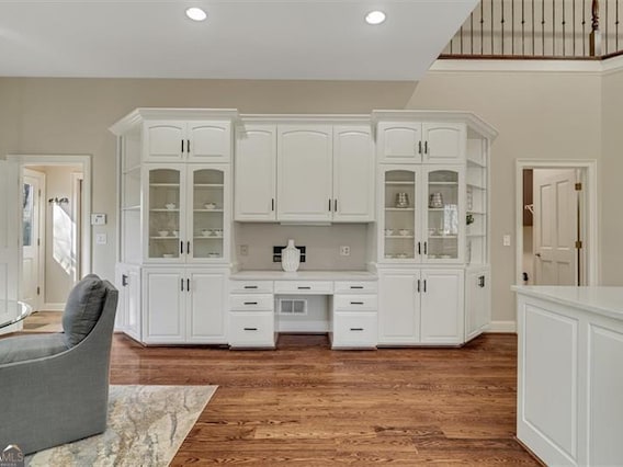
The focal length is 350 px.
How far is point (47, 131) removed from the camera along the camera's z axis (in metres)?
4.27

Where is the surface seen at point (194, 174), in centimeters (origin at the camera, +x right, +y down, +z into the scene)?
(-125, -63, 377)

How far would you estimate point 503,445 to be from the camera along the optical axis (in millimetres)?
2081

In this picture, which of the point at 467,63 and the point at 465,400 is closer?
the point at 465,400

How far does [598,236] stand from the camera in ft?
14.5

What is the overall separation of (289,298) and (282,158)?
1.62 m

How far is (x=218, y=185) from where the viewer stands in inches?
150

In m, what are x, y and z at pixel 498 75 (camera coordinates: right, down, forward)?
(2.30, -1.95, 4.39)

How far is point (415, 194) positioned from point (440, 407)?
211 cm

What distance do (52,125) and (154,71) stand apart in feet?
4.74

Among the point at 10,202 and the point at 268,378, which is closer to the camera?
the point at 268,378

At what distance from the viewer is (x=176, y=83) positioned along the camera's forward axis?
430 cm

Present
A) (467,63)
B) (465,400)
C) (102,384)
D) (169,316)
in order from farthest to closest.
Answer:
(467,63) > (169,316) > (465,400) > (102,384)

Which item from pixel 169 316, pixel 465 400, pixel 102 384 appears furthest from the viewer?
pixel 169 316

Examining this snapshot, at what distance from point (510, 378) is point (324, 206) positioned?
7.69 ft

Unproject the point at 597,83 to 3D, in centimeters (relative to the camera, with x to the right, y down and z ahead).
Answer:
(353, -185, 442)

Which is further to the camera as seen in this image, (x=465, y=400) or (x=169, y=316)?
(x=169, y=316)

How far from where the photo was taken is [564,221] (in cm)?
477

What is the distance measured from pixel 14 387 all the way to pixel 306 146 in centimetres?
310

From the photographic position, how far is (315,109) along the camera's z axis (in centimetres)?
429

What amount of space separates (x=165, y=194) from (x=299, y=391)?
8.11 feet

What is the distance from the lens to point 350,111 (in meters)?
4.30

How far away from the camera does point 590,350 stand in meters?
1.57
